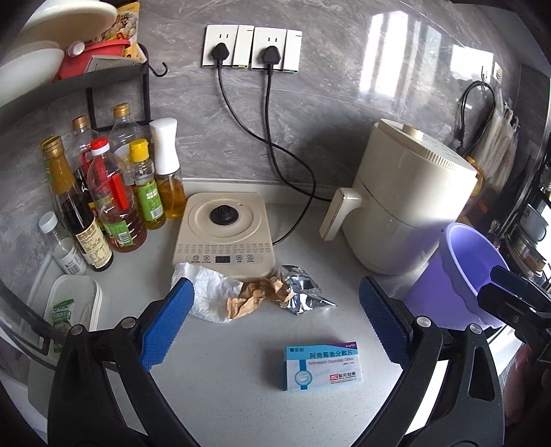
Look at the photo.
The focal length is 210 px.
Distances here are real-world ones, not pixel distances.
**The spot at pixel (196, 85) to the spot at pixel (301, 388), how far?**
approx 0.505m

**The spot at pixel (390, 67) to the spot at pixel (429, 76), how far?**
approx 0.121m

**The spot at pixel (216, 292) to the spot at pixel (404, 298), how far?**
approx 0.330m

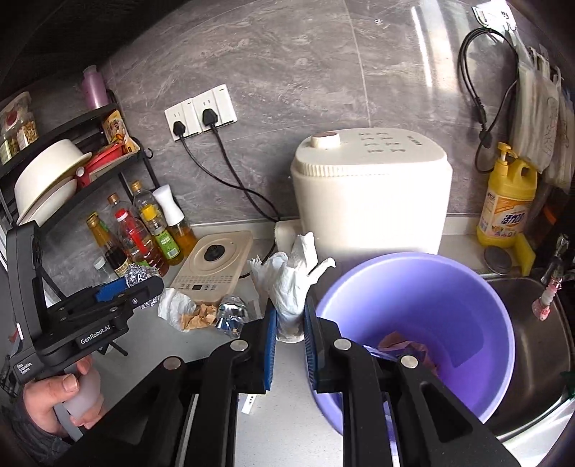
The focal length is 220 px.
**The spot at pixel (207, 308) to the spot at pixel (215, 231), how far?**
approx 0.285m

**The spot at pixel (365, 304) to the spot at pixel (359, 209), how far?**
approx 0.102m

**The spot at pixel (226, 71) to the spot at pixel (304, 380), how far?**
approx 0.555m

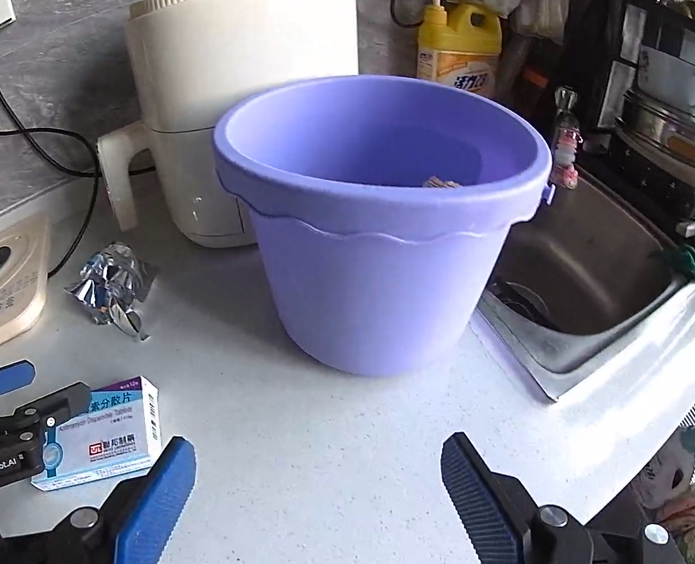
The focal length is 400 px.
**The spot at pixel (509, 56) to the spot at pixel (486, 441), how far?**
approx 0.631m

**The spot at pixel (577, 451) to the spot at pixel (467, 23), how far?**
approx 0.553m

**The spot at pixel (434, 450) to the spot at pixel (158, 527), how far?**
approx 0.201m

